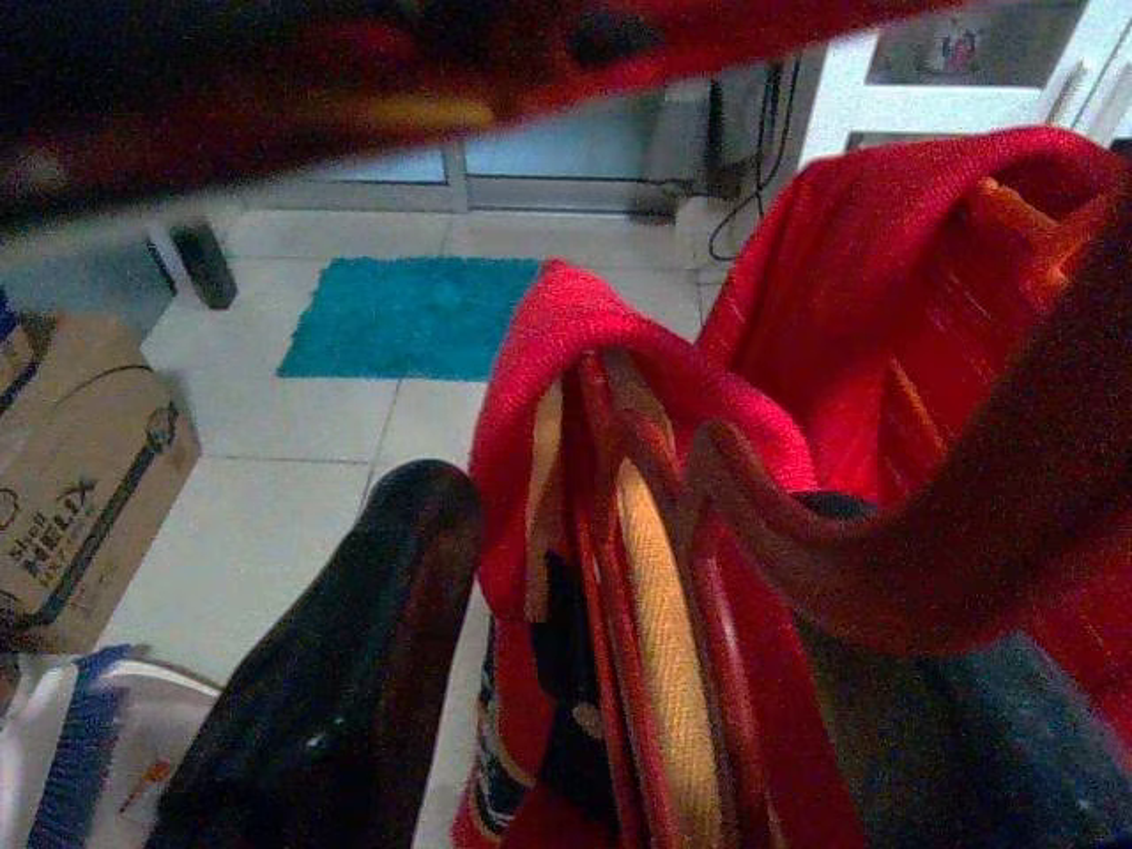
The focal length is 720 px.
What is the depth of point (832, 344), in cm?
23.0
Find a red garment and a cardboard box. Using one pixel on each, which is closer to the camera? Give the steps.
Red garment: pixel (858, 230), depth ~ 21.4 cm
Cardboard box: pixel (99, 450), depth ~ 85.2 cm
Compare the depths: 21.4 < 85.2
Closer to the camera: red garment
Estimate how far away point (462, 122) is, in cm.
9.0
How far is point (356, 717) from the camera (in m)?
0.061
